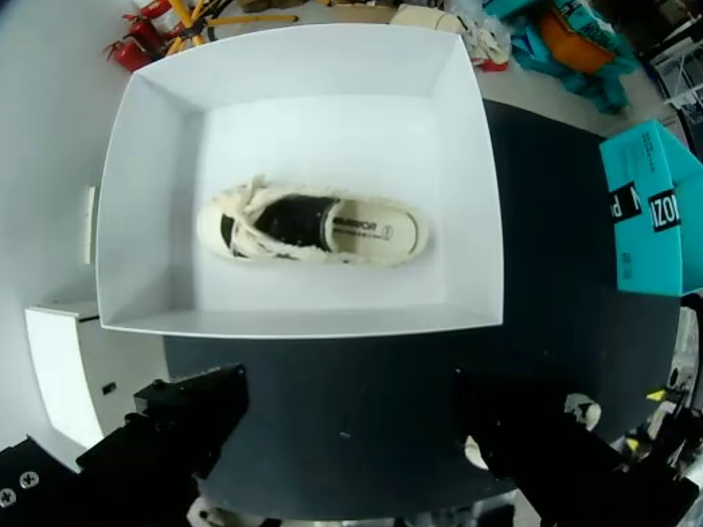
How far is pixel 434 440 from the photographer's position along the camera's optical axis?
341 mm

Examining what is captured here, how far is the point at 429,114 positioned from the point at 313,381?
38.9 centimetres

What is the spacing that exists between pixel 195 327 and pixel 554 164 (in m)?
0.54

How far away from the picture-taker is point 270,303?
0.34 m

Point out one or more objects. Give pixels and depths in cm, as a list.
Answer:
- white box (299, 303): 34.1 cm

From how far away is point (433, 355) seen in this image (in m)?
0.34

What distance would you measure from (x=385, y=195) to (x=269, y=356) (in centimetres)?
25.0

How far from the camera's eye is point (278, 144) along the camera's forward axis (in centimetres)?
34.1

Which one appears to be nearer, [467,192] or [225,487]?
[467,192]

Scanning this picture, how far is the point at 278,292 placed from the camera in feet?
1.12

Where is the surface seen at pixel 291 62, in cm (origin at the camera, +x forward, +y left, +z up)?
(26.7, 7.0, 23.6)

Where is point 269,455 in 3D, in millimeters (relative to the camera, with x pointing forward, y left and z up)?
(335, 120, -280)

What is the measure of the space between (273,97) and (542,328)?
51.3 centimetres

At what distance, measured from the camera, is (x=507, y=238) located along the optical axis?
35.0cm

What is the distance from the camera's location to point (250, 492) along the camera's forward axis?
333 mm

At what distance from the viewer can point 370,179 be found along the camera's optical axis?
344mm

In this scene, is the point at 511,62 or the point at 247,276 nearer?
the point at 247,276

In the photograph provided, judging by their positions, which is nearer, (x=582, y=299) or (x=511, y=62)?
(x=582, y=299)
